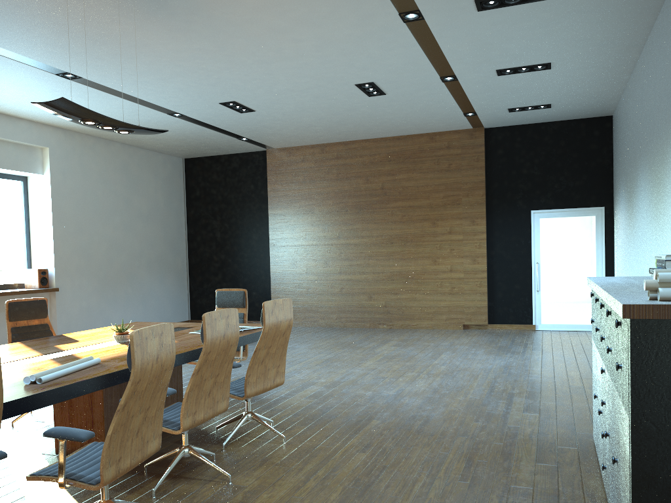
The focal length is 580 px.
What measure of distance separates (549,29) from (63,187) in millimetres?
7829

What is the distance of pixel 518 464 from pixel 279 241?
8.77 metres

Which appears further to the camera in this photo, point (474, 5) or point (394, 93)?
point (394, 93)

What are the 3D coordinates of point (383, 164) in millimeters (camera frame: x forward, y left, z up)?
(11255, -921, 2216)

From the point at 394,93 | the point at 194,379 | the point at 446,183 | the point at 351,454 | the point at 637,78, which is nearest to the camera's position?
the point at 194,379

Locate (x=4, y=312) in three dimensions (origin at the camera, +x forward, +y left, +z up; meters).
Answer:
(8.82, 5.03, -0.52)

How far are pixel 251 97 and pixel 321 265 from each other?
4356 millimetres

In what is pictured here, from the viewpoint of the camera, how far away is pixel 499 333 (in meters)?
10.2

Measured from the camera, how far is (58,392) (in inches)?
120

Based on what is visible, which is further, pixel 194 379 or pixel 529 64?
pixel 529 64

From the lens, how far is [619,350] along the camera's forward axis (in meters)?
2.56

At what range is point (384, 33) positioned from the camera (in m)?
5.96

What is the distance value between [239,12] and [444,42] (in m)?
2.26

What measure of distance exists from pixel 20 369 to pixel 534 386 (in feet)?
15.9

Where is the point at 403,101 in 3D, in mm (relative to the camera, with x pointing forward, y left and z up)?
(8647, -1010, 2630)

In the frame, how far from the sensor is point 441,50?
650 cm

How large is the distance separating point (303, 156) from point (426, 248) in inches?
125

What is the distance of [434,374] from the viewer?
6900 millimetres

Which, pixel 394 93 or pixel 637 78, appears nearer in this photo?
pixel 637 78

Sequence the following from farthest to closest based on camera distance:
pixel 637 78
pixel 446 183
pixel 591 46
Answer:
pixel 446 183
pixel 637 78
pixel 591 46

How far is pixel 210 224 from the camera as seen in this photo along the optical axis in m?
12.8

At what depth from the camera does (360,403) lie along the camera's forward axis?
566 cm

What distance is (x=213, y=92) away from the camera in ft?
25.8
